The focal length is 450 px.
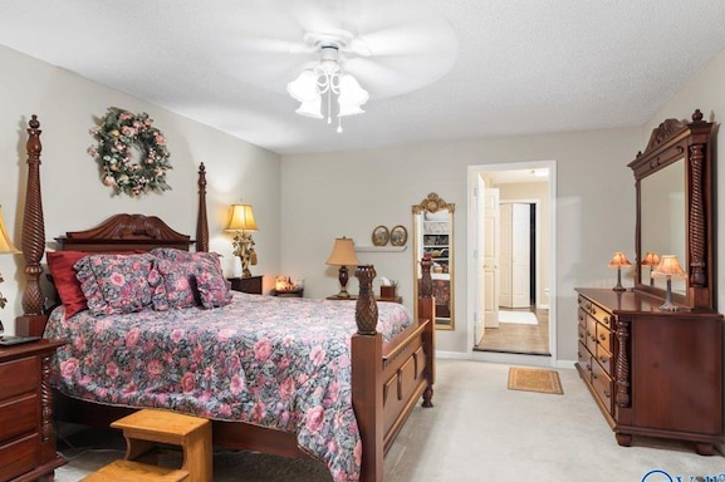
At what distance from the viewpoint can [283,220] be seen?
5.89 metres

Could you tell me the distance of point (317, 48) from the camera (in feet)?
8.86

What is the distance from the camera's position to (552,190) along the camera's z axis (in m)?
4.81

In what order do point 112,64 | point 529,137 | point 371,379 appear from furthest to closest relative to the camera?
point 529,137 → point 112,64 → point 371,379

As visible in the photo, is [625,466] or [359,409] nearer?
[359,409]

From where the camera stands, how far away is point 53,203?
3.05 m

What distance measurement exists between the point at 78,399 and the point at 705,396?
12.5 ft

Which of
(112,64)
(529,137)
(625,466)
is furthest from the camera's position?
(529,137)

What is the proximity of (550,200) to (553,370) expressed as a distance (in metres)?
1.78

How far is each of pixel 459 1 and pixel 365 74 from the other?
1028 mm

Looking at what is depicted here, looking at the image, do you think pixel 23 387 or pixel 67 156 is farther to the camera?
pixel 67 156

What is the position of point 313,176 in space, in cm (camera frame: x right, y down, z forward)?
(-62, -82, 578)

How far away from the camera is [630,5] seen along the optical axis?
2271 millimetres

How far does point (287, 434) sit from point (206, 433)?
1.34ft

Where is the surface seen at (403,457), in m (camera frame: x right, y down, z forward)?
(0.25, 1.30, 2.69)

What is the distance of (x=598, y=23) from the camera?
2454 millimetres

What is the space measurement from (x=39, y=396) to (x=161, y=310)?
2.56 ft

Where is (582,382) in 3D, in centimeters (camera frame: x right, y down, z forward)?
(205, 132, 416)

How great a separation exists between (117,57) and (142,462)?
96.2 inches

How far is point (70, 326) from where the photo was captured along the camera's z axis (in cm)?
270

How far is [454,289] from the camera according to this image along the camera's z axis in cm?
517

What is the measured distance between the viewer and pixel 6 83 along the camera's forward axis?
2774mm

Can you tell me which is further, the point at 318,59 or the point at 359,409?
the point at 318,59
